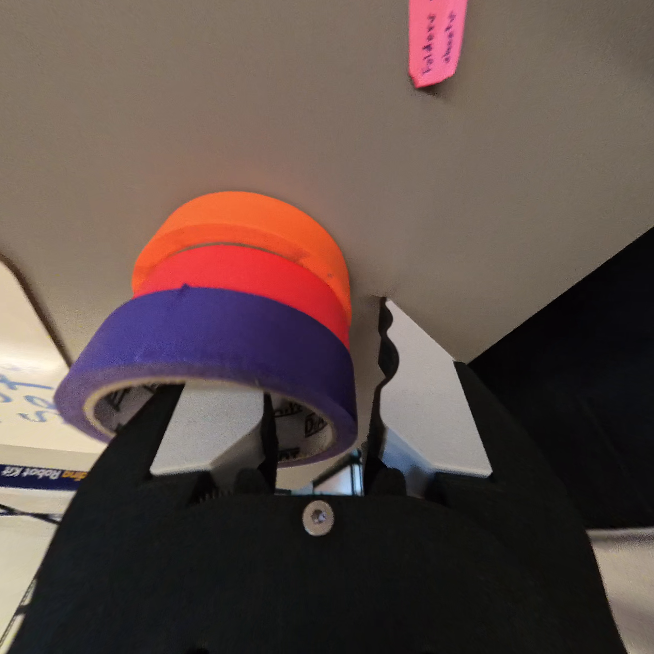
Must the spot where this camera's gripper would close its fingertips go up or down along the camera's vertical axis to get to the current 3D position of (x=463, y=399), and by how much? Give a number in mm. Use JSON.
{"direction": "down", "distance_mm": 35}

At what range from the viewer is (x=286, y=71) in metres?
0.083

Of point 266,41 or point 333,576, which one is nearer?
point 333,576

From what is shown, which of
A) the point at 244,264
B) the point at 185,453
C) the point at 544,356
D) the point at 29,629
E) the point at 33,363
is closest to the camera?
the point at 29,629

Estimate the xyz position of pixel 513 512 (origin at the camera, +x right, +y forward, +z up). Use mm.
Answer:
(37, 54, -37)

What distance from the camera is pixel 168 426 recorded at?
7.1 cm

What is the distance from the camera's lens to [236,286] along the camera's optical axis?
0.266 ft

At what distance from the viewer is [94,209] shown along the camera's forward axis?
0.378ft

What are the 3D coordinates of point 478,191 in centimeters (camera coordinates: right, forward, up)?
(6.0, 10.8, 5.4)

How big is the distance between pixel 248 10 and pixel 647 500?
0.773 feet

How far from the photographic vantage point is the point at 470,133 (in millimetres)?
94

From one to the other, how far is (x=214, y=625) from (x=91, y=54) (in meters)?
0.141

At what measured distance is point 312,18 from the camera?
0.075 meters

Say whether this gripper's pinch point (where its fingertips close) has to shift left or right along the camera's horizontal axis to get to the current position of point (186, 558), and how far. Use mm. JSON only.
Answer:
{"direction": "left", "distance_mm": 23}

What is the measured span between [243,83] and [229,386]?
94 millimetres

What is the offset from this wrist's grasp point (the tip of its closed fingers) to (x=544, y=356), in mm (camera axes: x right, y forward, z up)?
(137, 20, -33)

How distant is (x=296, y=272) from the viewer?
9.6 centimetres

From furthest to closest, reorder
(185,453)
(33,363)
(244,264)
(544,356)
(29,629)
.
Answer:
1. (33,363)
2. (544,356)
3. (244,264)
4. (185,453)
5. (29,629)

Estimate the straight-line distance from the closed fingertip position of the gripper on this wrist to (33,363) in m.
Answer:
0.218

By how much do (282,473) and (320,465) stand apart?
0.074m

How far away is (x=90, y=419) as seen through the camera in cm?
8.1

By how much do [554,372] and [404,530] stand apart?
17.2 centimetres

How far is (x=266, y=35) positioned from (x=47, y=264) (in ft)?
0.472

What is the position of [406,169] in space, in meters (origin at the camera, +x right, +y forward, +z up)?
(0.030, 0.103, 0.059)

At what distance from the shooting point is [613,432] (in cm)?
13.8

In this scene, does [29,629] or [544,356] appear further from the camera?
[544,356]

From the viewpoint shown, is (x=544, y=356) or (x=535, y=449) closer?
(x=535, y=449)
